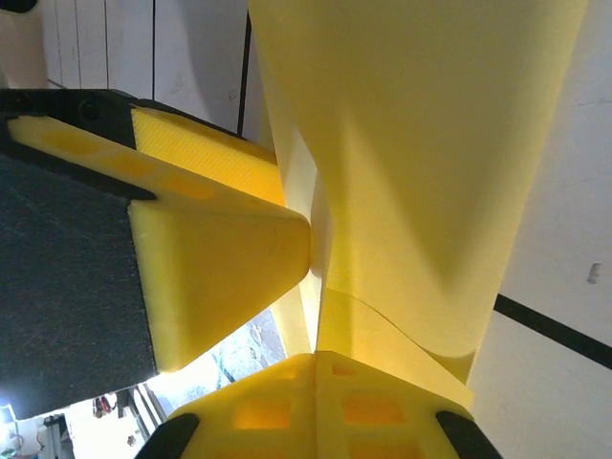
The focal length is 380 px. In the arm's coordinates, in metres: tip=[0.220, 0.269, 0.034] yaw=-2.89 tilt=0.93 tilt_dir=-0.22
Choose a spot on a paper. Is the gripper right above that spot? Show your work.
Paper: at (421, 143)
Going straight down, the gripper lands at: (376, 347)
Gap right in the picture ≈ 0.015 m
Gap up in the picture ≈ 0.055 m
Picture right, in the arm's axes = (cos(yaw), sin(yaw)) = (cos(-2.89), sin(-2.89)) = (-0.969, -0.249)
Picture up, in the arm's axes = (-sin(yaw), cos(yaw)) = (0.249, -0.969)
Move = gap right × picture right + gap up × picture up = 0.015 × (-0.969, -0.249) + 0.055 × (0.249, -0.969) = (-0.001, -0.057) m
Goal = tip + move = (0.220, 0.269) + (-0.001, -0.057) = (0.219, 0.212) m
Length of the move = √((-0.001)² + (-0.057)²) = 0.057 m
Lined up (within 0.02 m)? 0.057 ≥ 0.02, so no
